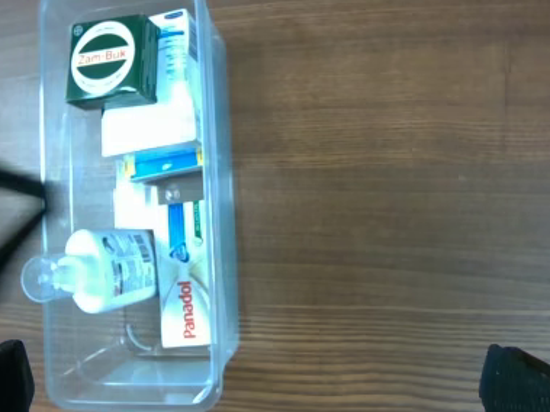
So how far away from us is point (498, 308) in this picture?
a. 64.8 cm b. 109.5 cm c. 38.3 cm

c

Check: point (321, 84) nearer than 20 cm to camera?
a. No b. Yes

a

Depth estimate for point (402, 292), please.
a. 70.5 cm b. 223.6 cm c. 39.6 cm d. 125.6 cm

c

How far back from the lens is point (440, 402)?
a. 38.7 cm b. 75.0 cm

a

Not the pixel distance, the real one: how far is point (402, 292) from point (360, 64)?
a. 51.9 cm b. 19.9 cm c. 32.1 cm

b

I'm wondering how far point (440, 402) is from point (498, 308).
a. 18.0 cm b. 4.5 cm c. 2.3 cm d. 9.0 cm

d

